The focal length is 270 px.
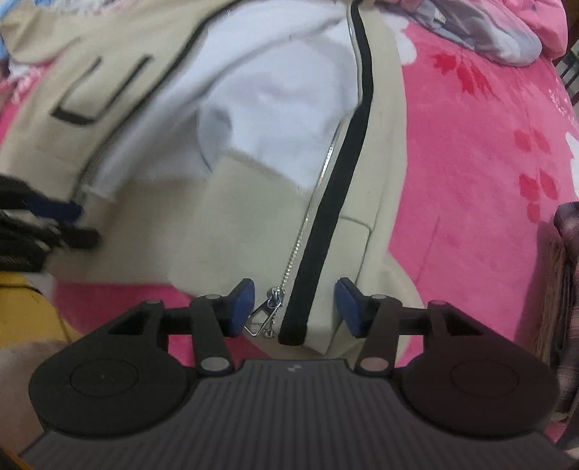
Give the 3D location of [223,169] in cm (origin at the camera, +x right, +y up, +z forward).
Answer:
(-4.6, 4.3, 16.4)

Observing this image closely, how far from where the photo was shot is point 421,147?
0.27m

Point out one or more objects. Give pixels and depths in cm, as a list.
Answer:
- pink flowered blanket (470,180): 26.3 cm

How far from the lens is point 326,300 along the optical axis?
0.458 ft

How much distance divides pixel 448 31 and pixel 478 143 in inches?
9.34

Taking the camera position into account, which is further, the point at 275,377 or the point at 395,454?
the point at 275,377

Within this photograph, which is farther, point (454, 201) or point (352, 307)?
point (454, 201)

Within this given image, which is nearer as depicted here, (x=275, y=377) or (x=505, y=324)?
(x=275, y=377)

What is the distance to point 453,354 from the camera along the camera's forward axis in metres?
0.06

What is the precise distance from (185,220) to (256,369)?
7.20 inches

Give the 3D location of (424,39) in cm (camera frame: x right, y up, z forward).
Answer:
(22.3, 34.1, 34.0)

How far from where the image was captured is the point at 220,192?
159 mm

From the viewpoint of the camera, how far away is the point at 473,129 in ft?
0.96

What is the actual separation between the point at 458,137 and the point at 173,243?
0.34m

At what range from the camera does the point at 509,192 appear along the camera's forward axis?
26.6cm

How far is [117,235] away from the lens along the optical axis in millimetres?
205

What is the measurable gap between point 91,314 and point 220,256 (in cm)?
15.7

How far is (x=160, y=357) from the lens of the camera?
0.181 feet
